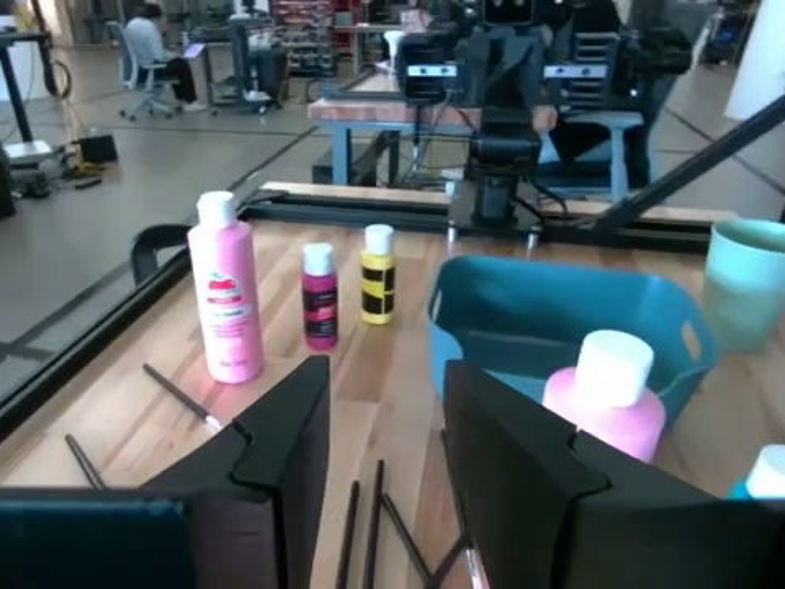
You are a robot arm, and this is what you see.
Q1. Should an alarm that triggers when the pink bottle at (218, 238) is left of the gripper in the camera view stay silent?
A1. no

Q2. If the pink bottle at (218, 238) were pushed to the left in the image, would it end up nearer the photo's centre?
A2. no

